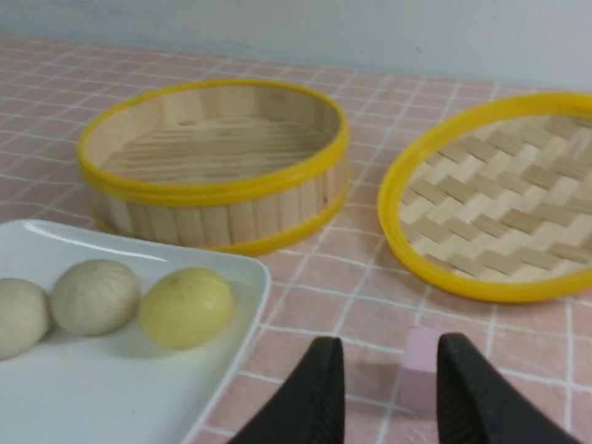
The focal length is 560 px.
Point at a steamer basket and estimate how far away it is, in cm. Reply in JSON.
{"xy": [213, 156], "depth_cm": 52.3}
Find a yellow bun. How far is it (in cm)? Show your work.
Location: (189, 301)
Endpoints: (143, 330), (229, 287)
Size in the image = √((229 − 143)² + (330 − 287)²) = 96 px
Real size ≈ 5.6 cm
Depth = focal length × real size / size in the image = 560 × 5.6 / 96 = 32.7 cm
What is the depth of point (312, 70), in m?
0.79
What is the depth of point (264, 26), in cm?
81.3
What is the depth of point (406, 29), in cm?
75.4
